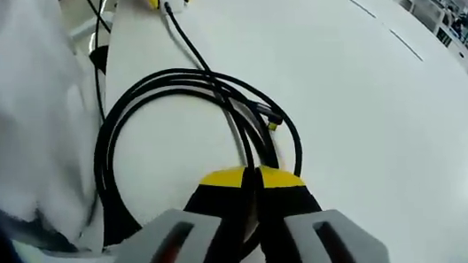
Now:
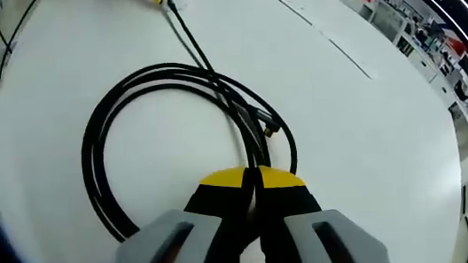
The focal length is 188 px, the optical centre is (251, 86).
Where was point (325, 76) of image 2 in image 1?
[394, 55]
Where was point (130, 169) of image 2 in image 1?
[312, 104]
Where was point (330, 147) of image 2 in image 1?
[407, 98]
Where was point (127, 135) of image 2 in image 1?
[301, 83]
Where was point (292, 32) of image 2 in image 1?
[365, 22]
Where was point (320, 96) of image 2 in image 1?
[395, 68]
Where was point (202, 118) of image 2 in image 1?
[341, 73]
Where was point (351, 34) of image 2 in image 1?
[402, 25]
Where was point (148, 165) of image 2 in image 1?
[322, 100]
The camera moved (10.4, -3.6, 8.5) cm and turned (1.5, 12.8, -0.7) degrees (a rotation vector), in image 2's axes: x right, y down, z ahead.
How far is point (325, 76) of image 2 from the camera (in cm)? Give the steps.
Match in image 1: (394, 55)
Lens distortion: too large to triangulate
Estimated depth ≈ 26.0 cm
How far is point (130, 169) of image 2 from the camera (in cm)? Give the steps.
Match in image 1: (312, 104)
Lens distortion: too large to triangulate
Estimated depth ≈ 10.1 cm
